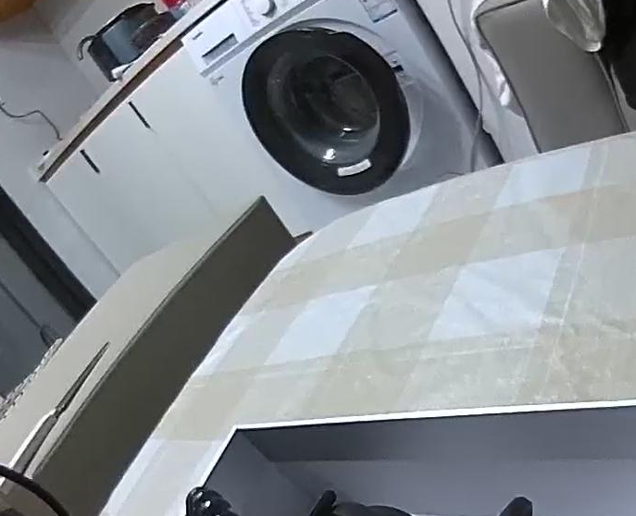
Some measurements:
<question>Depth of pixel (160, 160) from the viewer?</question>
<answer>Around 1.92 meters.</answer>
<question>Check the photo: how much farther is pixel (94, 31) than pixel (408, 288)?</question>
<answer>Around 1.93 meters.</answer>
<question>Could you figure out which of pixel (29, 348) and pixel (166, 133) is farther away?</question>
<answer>Pixel (29, 348).</answer>
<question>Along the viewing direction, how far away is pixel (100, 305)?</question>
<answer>Around 0.81 meters.</answer>
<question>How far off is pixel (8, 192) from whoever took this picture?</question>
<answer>Around 2.17 meters.</answer>
